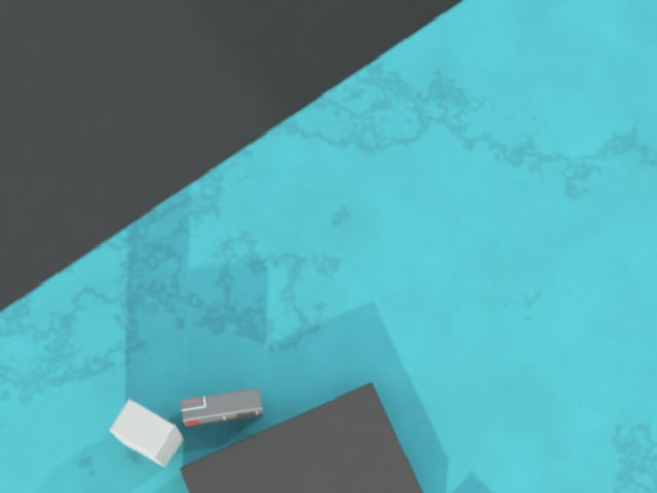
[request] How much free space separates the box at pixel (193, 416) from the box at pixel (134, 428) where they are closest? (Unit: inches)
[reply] 0.3in.
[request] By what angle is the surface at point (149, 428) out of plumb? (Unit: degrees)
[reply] 90°.
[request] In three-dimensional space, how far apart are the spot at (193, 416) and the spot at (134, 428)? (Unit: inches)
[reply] 1.8in.
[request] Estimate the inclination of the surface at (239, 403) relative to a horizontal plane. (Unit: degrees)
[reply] 0°.
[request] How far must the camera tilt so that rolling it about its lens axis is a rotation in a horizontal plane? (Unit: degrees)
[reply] 17°.
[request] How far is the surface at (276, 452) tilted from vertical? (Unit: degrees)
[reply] 90°.
